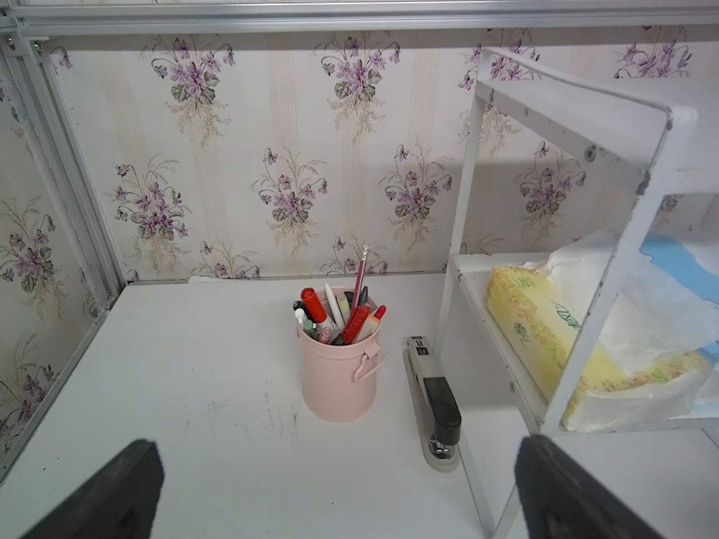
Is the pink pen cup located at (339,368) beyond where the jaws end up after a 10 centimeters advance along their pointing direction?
Yes
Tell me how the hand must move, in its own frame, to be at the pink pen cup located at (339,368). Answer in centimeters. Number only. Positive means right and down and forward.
-0.3, 19.7, 23.0
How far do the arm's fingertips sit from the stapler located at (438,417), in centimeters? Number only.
31.7
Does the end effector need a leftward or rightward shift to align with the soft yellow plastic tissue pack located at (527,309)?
right
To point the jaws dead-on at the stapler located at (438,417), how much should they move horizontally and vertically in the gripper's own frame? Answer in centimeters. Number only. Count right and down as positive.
9.7, 22.7
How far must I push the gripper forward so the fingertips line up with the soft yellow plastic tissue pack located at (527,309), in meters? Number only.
0.167
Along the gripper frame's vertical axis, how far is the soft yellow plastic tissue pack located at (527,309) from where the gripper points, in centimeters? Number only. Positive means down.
8.0
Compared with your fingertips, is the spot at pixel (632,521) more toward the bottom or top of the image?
Bottom
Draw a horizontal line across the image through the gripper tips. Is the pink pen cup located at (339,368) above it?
Yes
